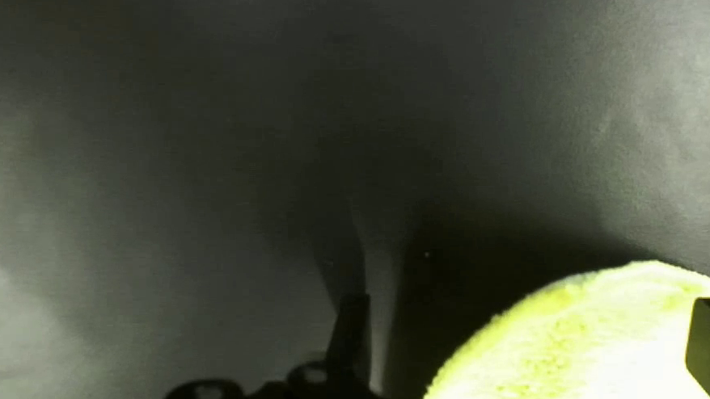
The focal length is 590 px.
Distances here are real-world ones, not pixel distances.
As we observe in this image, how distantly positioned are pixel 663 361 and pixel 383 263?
3.36 inches

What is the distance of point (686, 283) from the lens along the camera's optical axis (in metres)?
0.162

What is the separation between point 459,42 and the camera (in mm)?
152

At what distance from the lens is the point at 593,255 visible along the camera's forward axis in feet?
0.548

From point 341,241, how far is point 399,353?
1.54 inches

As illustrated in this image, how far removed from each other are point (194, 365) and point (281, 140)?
0.070m

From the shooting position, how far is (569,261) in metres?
0.167

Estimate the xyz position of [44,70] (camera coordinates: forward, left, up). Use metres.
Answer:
(0.152, 0.073, 0.030)

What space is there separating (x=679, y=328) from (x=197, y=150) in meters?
0.140

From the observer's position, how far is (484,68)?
153 mm

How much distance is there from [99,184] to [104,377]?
0.056m

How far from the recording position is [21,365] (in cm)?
17.2

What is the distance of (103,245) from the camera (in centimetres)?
16.4

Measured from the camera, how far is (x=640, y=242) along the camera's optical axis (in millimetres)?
166

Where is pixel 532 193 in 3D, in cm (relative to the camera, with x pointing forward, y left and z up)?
(16.2, -5.0, 0.2)

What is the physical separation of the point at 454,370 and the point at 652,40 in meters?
0.104

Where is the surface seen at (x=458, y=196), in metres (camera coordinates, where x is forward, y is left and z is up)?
(0.162, -0.029, 0.001)

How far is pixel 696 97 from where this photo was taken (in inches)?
6.13
